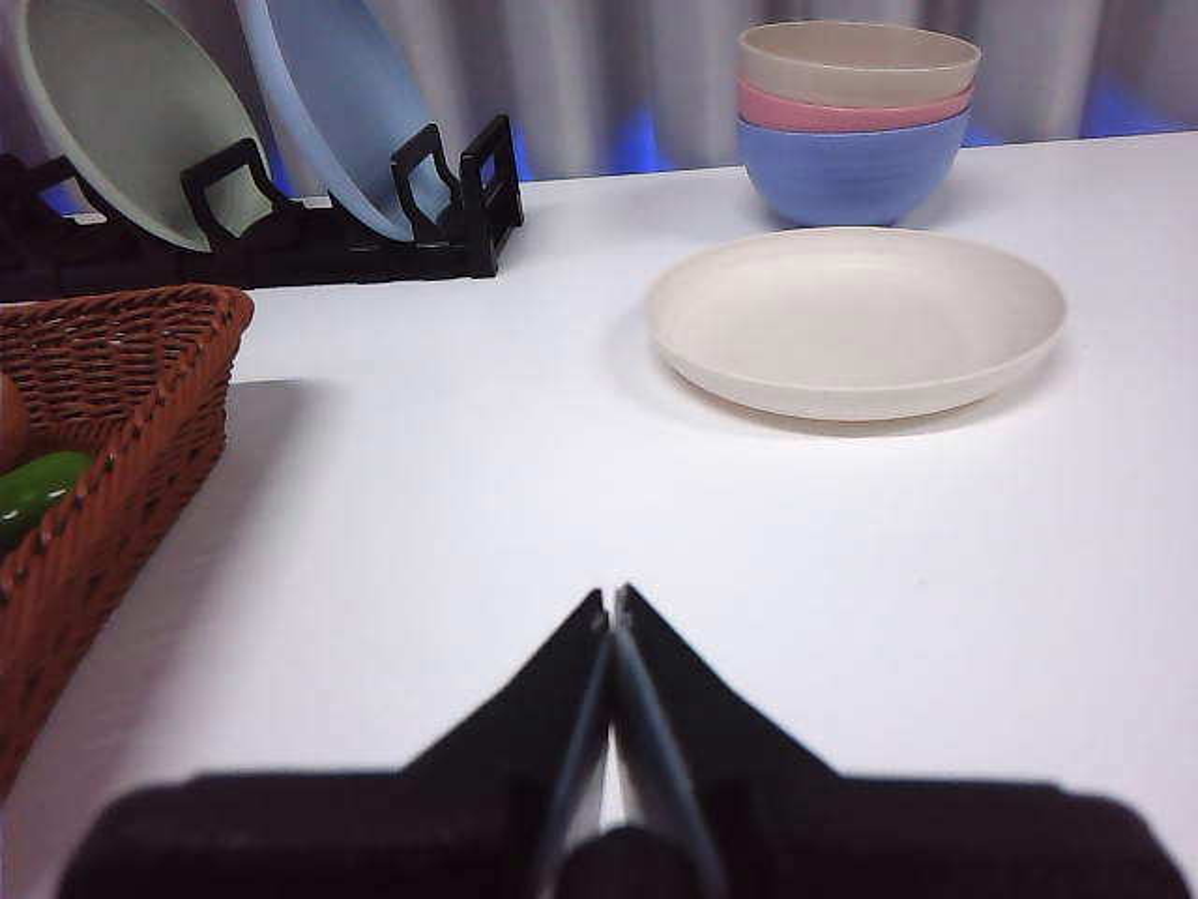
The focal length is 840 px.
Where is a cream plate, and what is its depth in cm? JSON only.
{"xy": [820, 323], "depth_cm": 44.3}
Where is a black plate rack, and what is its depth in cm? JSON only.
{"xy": [57, 253], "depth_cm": 59.5}
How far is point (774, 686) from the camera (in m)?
0.252
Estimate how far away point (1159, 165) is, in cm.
62.9
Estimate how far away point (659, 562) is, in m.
0.302
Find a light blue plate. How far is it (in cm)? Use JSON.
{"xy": [343, 88], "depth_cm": 56.1}
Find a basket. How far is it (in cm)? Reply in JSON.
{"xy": [118, 373], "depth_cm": 39.0}
